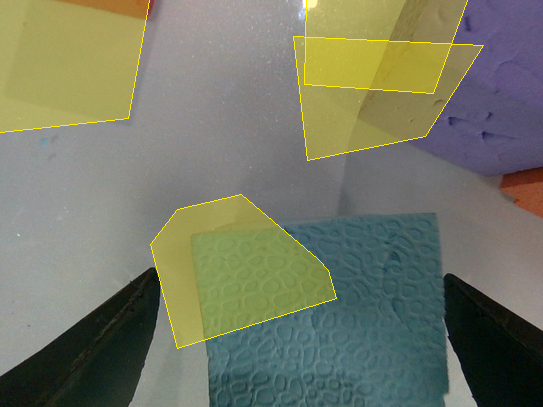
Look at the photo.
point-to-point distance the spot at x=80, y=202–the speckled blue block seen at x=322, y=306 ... 11.4 cm
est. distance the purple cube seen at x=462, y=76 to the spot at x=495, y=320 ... 5.7 cm
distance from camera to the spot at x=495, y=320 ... 7.9 cm
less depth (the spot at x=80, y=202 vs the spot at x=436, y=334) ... the spot at x=436, y=334
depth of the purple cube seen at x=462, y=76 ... 7.7 cm
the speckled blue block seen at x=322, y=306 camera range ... 8.0 cm
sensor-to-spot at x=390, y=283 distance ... 8.0 cm
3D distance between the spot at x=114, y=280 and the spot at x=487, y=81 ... 14.5 cm
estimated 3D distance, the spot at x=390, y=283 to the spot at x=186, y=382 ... 10.2 cm
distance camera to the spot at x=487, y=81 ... 7.6 cm
